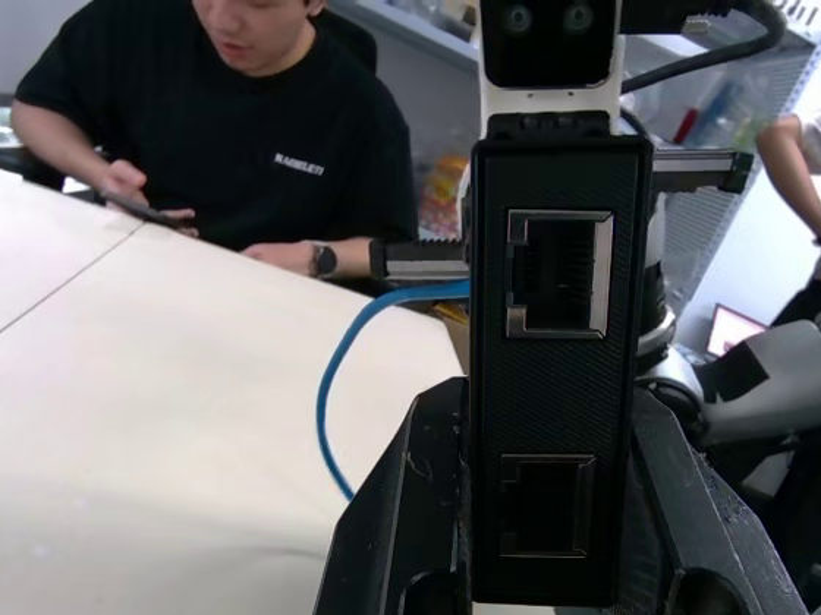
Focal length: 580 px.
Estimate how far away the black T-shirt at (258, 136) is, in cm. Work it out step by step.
Physical span ~ 58.0 cm
Opposite edges: (22, 80), (410, 172)
Span in the image = sqrt((410 - 22)**2 + (172 - 80)**2) = 399 px
Distance from the camera = focal length * physical span / span in the image = 580 * 58.0 / 399 = 84.3 cm
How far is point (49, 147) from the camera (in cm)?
82.1
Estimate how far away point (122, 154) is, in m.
0.88
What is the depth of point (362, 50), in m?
0.93
